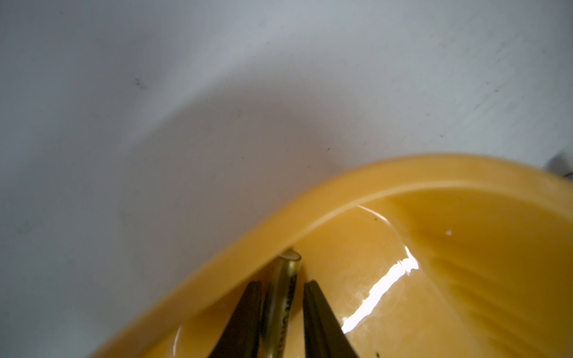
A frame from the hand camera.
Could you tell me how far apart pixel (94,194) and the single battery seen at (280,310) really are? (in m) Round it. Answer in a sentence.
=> The distance is about 0.11 meters.
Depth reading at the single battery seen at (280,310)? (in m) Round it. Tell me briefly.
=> Somewhere near 0.09 meters.
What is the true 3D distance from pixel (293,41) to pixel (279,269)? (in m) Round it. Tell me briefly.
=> Roughly 0.10 meters.
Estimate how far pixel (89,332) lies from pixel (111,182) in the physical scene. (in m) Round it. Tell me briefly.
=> roughly 0.07 meters
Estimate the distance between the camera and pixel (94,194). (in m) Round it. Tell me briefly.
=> Around 0.10 meters.
